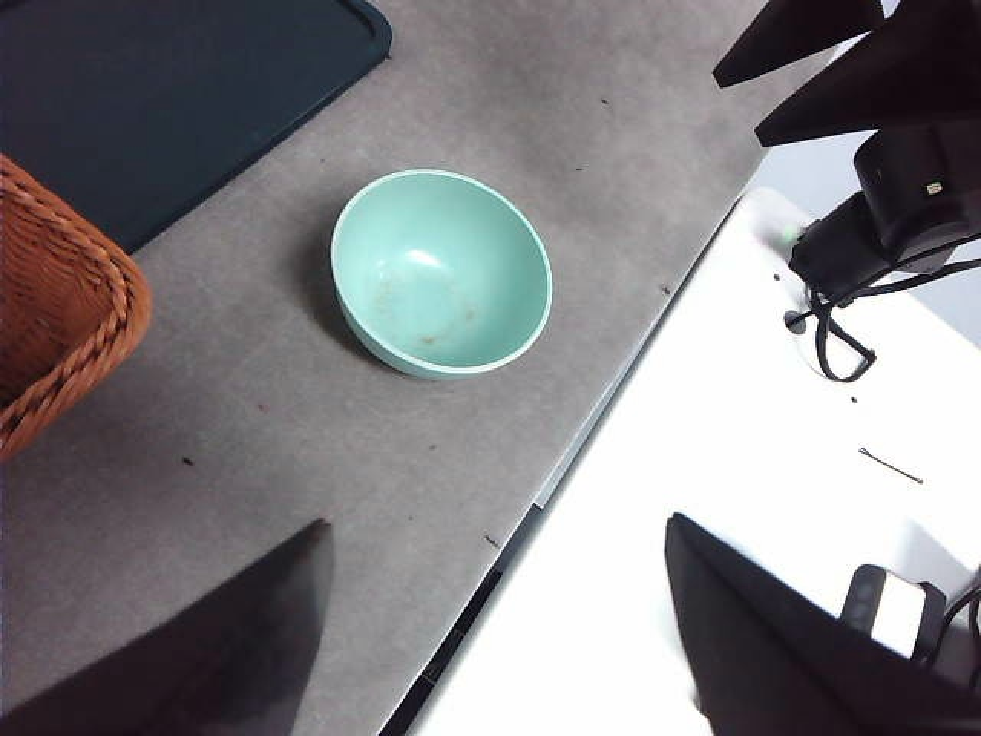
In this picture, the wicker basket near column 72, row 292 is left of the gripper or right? left
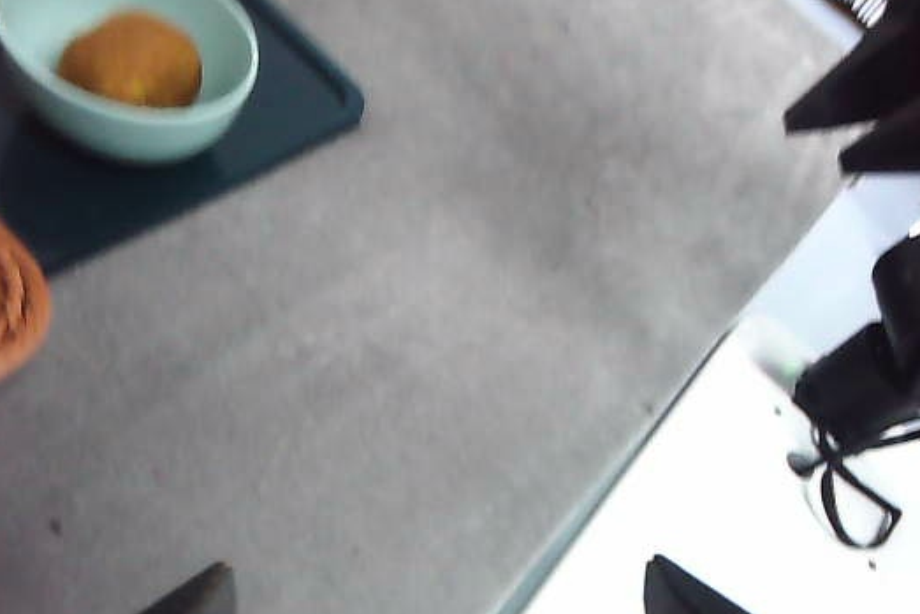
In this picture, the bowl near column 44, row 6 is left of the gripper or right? left
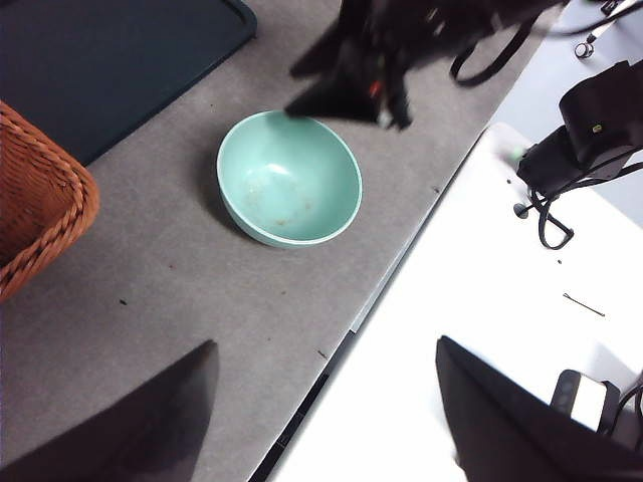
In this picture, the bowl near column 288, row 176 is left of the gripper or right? left
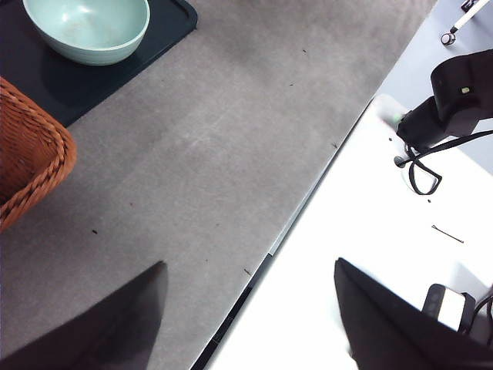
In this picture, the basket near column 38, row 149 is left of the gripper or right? left
